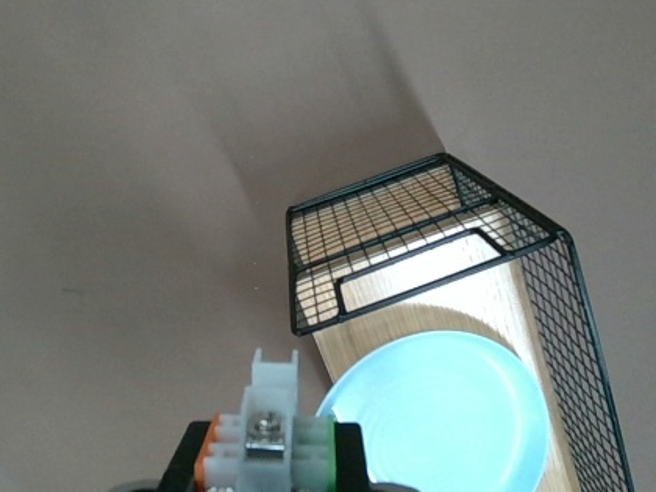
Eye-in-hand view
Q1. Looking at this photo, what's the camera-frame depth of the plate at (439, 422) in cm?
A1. 45.7 cm

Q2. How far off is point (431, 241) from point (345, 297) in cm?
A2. 7.0 cm

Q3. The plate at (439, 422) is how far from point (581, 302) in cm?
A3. 16.7 cm

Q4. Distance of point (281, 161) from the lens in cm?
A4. 54.9 cm

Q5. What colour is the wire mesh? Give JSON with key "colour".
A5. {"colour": "black"}

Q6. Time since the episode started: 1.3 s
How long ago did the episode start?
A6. The episode started 1.3 s ago.

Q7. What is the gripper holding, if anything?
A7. The gripper doesn't appear to be holding anything.

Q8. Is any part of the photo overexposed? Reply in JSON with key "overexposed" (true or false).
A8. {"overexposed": true}

